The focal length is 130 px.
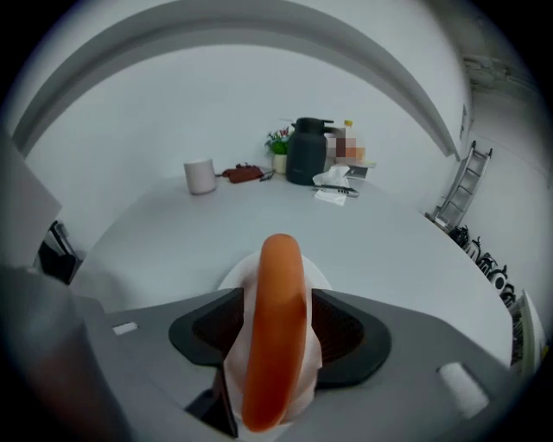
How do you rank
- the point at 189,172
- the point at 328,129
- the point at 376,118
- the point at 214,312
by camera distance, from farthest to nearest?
the point at 376,118 → the point at 328,129 → the point at 189,172 → the point at 214,312

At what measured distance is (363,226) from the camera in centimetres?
24.7

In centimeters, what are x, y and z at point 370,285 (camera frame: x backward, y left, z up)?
(-13.9, -12.2, -8.2)

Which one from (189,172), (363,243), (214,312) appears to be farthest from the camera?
(189,172)

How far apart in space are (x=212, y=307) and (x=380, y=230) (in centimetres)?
31.7

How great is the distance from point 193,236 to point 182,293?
0.335 ft

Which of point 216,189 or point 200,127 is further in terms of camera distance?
point 200,127

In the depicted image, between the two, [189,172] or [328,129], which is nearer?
[189,172]

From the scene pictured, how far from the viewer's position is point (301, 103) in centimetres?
44.4

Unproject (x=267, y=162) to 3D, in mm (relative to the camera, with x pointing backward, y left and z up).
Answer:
(-566, 43, 273)

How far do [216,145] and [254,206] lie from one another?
388mm

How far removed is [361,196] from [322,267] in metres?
0.35

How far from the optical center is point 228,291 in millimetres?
94

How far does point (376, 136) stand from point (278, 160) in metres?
0.68

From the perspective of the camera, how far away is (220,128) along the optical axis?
16.99 inches

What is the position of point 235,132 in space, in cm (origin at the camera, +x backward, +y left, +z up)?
(-45.7, 16.8, 36.6)

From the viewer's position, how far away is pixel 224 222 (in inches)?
9.24

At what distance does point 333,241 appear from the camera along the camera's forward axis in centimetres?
20.7

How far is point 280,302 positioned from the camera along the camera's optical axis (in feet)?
0.32

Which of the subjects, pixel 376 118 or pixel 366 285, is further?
pixel 376 118

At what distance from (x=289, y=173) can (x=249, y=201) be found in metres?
0.20

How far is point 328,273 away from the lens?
15.7 centimetres

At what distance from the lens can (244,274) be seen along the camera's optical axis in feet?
0.45
